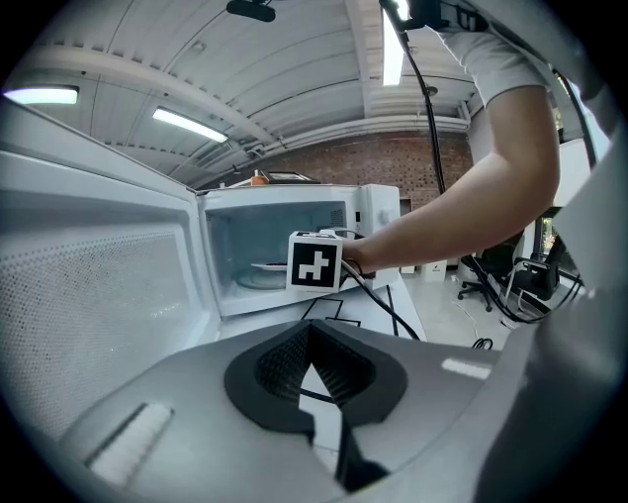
Query: How far does the camera sit from the oven seen at (x=280, y=255)? Reply in plain English.
Result: From where the picture was taken, the oven seen at (x=280, y=255) is about 0.51 m away.
Query: How far does the camera sit from the spot at (x=439, y=306)? Reply in plain English.
Result: From where the picture was taken, the spot at (x=439, y=306) is about 1.44 m away.
Query: How far does the camera sit from the spot at (x=192, y=182)? Reply in plain English.
Result: From where the picture was taken, the spot at (x=192, y=182) is about 3.65 m away.
Query: How far does the camera sit from the spot at (x=299, y=146)? Reply in plain English.
Result: From where the picture was taken, the spot at (x=299, y=146) is about 2.50 m away.
Query: How far does the camera sit from the spot at (x=230, y=158)? Reply in plain English.
Result: From where the picture was taken, the spot at (x=230, y=158) is about 2.74 m away.
Query: How far does the camera sit from the spot at (x=330, y=288)? Reply in plain English.
Result: From where the picture was taken, the spot at (x=330, y=288) is about 0.18 m away.
Query: Which is the more faraway one, the spot at (x=231, y=227) or the spot at (x=340, y=147)? Reply in plain English.
Result: Between the spot at (x=231, y=227) and the spot at (x=340, y=147), the greater distance from the camera belongs to the spot at (x=340, y=147).
